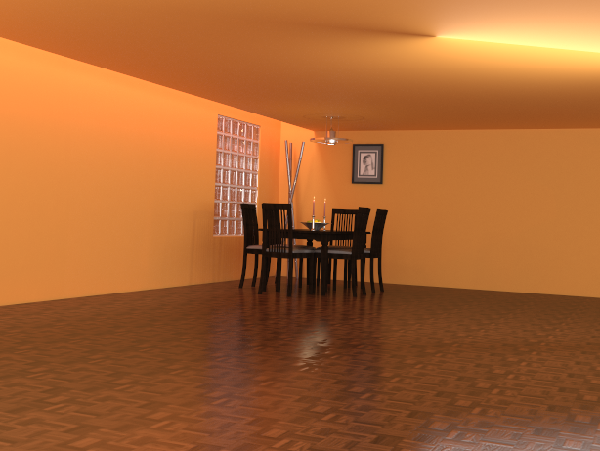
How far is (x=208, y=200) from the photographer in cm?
867

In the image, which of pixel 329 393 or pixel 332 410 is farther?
pixel 329 393

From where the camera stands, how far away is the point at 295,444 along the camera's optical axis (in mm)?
2640

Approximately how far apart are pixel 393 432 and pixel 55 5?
2.75 metres

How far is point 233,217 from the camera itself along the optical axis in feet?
30.3

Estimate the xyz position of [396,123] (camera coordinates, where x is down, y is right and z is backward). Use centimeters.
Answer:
(-107, 101, -916)

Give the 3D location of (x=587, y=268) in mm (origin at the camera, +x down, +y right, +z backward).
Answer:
(427, 2913, -9106)

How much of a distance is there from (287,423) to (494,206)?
22.7ft

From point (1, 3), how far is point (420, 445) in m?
3.03

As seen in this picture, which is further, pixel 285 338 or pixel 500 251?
pixel 500 251

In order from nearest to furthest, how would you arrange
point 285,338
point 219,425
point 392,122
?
point 219,425, point 285,338, point 392,122

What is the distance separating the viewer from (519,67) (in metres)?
5.70

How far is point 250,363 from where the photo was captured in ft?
13.3

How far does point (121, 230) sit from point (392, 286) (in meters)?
3.38

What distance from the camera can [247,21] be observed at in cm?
455

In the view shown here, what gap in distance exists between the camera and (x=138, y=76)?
6.50m

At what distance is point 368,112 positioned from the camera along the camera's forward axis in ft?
27.3

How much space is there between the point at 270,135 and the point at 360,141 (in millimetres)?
1039

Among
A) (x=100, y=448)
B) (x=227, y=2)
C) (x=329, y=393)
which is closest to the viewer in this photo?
(x=100, y=448)

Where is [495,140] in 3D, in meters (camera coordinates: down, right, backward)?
(-0.92, 2.09, -9.44)

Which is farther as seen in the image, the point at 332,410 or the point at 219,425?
the point at 332,410

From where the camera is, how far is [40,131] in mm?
6166

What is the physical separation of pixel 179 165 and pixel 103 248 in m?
1.42
